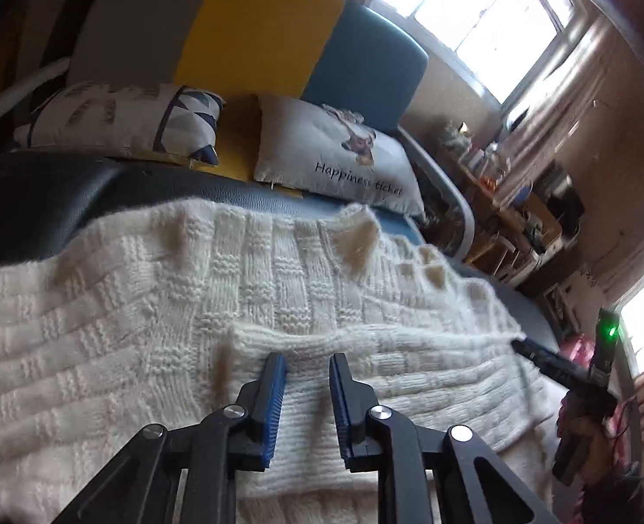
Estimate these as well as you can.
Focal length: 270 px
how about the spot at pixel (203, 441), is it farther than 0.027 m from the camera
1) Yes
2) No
1)

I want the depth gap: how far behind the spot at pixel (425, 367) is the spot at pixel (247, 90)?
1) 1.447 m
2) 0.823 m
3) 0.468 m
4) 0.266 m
3)

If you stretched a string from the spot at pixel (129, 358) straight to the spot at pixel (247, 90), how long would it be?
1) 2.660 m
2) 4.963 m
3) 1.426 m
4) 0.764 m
4)

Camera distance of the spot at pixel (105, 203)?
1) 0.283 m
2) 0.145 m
2)

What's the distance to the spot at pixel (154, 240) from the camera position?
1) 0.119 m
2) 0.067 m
1)

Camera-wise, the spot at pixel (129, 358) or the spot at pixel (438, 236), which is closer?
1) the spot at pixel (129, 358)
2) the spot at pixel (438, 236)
1)

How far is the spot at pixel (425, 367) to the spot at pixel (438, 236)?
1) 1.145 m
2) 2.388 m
1)

